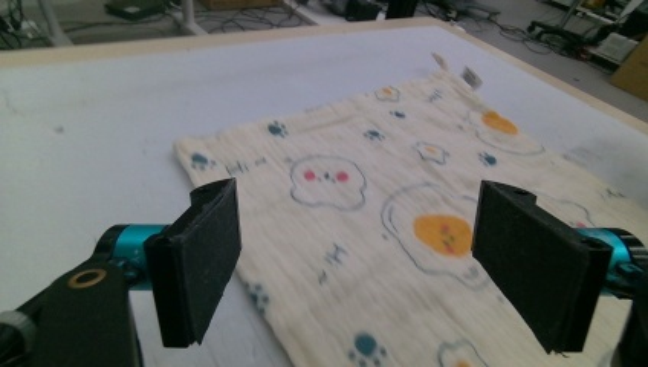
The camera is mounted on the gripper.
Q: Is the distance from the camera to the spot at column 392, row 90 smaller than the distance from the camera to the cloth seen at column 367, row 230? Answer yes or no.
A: no
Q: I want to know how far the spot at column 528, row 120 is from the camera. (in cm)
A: 35.2 cm
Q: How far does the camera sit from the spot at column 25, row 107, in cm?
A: 22.6 cm
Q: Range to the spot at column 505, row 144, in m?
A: 0.305 m
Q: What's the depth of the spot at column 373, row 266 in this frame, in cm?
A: 18.5 cm
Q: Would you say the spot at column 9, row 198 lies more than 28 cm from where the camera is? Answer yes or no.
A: no
